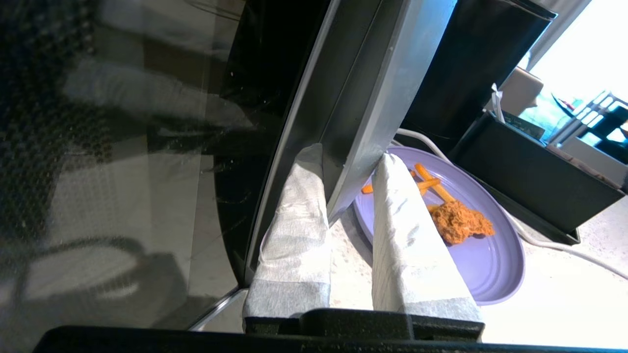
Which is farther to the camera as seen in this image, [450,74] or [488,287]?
[450,74]

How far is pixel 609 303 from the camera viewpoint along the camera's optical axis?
353 mm

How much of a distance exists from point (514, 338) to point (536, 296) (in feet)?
0.215

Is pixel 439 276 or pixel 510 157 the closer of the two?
pixel 439 276

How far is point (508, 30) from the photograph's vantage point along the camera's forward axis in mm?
330

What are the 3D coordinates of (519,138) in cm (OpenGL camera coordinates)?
(23.1, 4.6, -35.6)

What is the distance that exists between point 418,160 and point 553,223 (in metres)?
0.193

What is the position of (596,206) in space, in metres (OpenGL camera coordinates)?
(0.306, -0.029, -0.343)

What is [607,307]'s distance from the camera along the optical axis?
349 millimetres

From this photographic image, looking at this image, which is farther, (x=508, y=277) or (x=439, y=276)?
(x=508, y=277)

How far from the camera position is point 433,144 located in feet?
1.311

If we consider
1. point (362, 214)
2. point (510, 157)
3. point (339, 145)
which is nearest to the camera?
point (339, 145)

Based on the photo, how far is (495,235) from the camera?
33.7 centimetres

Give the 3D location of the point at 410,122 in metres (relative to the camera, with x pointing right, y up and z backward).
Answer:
(0.132, 0.079, -0.442)

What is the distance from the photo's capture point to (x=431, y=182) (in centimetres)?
32.6

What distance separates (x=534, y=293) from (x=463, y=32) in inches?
11.45

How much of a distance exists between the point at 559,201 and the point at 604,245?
0.136m

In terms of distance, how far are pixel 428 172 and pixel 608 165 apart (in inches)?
37.41

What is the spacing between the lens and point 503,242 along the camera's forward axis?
0.332 m

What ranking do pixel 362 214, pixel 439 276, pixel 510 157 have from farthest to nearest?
pixel 510 157 > pixel 362 214 > pixel 439 276

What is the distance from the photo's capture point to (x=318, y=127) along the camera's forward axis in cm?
12.4

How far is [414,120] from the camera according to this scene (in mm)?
437

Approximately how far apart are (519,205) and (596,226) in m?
0.153
